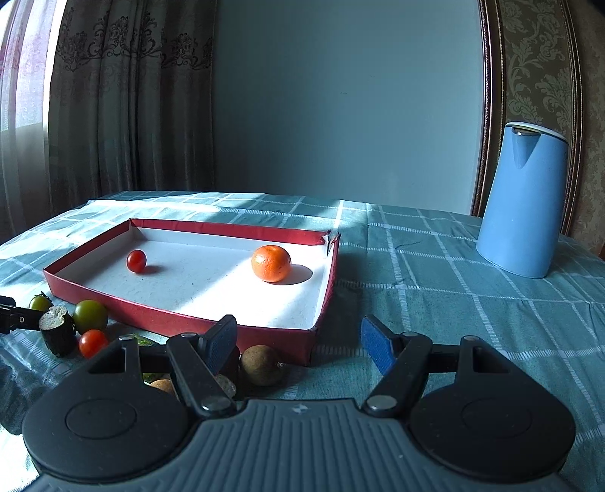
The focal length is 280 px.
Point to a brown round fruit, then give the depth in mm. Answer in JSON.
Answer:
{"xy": [262, 365], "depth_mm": 173}

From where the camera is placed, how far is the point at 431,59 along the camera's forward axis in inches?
31.15

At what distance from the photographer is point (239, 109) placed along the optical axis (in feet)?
3.99

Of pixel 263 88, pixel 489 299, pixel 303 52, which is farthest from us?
pixel 263 88

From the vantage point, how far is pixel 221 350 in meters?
0.11

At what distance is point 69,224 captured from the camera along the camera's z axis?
0.47 meters

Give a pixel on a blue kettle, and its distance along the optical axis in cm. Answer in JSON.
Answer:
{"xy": [522, 204], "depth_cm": 31.9}

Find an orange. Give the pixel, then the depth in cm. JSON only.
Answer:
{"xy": [271, 263], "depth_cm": 29.4}

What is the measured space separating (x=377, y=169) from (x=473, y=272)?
806 mm

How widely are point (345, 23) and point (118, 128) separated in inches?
39.15

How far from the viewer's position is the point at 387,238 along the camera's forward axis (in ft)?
1.44

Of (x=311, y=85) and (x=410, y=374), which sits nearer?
(x=410, y=374)

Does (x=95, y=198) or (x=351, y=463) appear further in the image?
(x=95, y=198)

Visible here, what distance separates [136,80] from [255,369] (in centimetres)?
121.4

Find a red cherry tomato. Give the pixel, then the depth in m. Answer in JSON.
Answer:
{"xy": [136, 260], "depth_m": 0.301}

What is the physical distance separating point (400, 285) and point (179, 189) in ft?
4.08

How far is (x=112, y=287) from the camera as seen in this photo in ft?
0.90

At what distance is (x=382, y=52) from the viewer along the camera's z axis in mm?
869

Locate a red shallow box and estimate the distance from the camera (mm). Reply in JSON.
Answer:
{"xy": [182, 320], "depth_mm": 197}

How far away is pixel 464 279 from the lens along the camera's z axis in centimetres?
32.6

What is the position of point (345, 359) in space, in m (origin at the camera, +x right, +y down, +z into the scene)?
(0.035, 0.082, 0.206)

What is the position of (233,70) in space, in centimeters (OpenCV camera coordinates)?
(-32.9, -89.7, 114.9)
